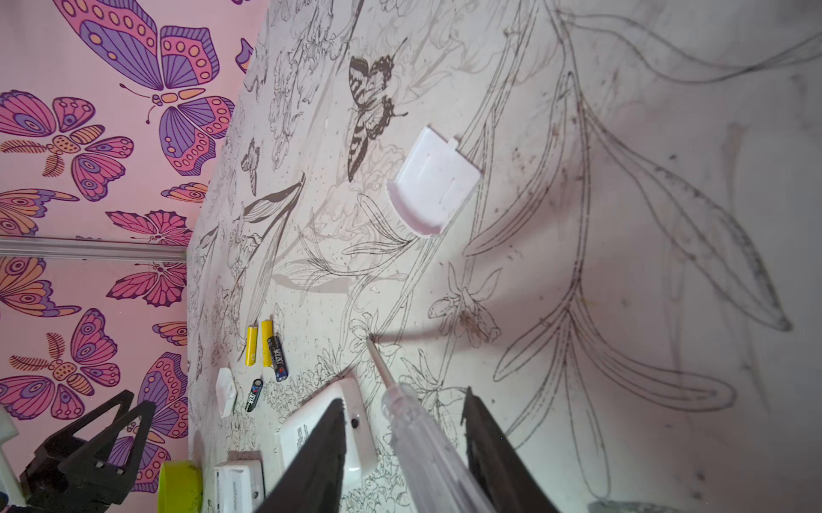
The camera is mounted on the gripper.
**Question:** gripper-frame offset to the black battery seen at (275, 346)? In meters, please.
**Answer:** Left: 0.124 meters; down: 0.121 meters; forward: 0.155 meters.

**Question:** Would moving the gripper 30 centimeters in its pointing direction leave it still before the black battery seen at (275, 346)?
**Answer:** No.

